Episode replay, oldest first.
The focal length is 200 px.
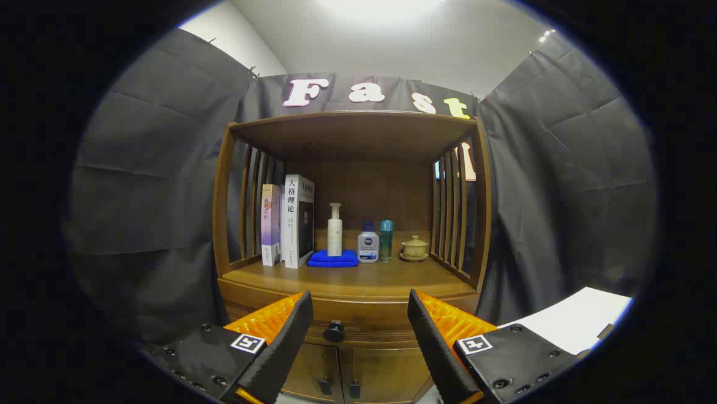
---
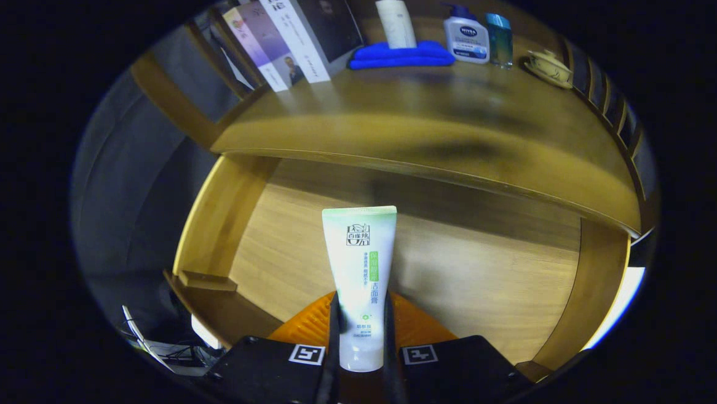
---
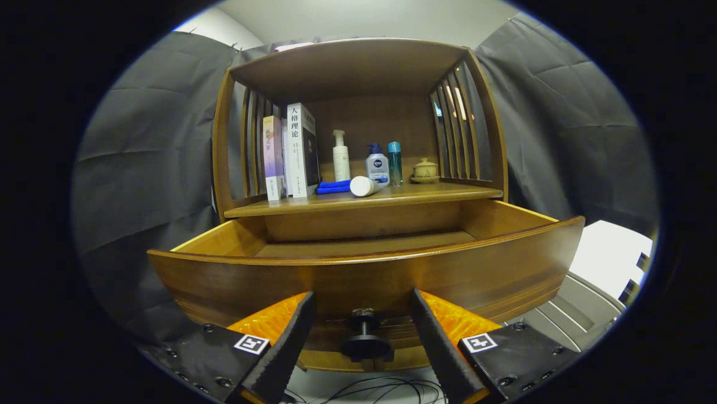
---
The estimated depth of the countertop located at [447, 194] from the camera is 12.0 inches.
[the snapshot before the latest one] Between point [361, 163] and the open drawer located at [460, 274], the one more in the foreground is point [361, 163].
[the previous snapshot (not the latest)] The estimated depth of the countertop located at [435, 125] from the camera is 5.0 inches.
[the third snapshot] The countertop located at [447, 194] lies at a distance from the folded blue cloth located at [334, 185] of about 11.0 inches.
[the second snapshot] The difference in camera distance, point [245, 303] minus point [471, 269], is 1.2 inches.
